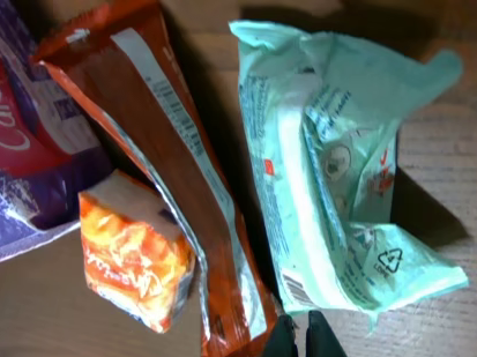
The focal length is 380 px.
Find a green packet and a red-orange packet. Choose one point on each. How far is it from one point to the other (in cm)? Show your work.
Green packet: pixel (333, 90), depth ≈ 10.6 cm
Red-orange packet: pixel (106, 57), depth ≈ 13.5 cm
Offset across the image ≈ 8.1 cm
Depth offset = 13.5 − 10.6 = 2.9 cm
Total distance = √(offset across the image² + depth offset²) = √(8.1² + 2.9²) = 8.6 cm
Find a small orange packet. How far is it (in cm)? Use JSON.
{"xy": [138, 253], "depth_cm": 16.4}
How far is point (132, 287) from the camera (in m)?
0.175
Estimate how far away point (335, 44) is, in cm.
11.5
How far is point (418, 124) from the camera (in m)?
0.137
